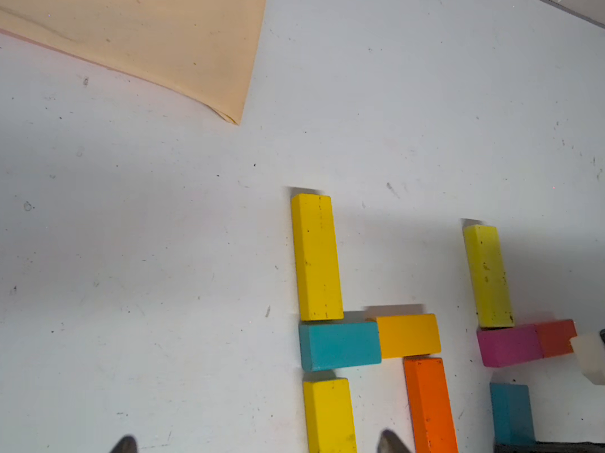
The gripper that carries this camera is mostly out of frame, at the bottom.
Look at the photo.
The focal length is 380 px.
The lime-yellow block @ [330, 420] lies to the gripper's right.
The left-right offset of the magenta block @ [507, 345] with respect to the end effector is 225 mm right.
